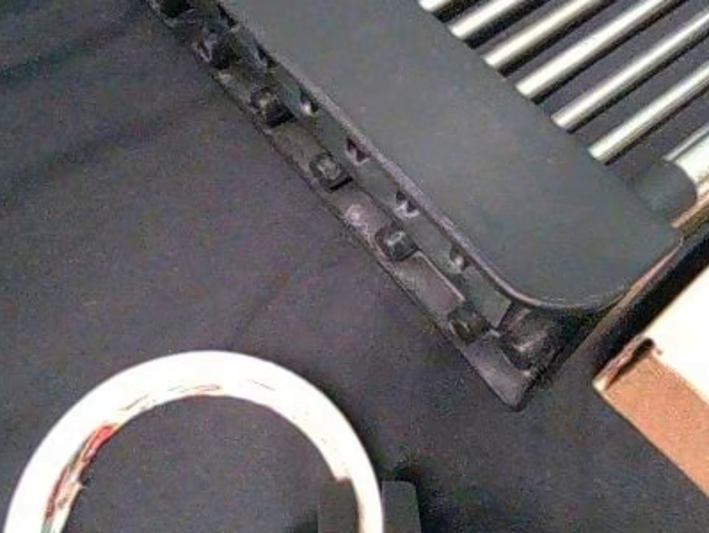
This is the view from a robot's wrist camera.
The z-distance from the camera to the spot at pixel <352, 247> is 218 mm.
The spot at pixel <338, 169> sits 213 mm from the camera.
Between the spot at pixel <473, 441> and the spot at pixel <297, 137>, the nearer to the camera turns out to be the spot at pixel <473, 441>.
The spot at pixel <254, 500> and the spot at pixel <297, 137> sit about 113 mm from each other.
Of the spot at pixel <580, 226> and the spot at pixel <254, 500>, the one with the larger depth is the spot at pixel <254, 500>.
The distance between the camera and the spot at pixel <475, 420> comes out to 192 mm.
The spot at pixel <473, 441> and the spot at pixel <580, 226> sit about 90 mm from each other.
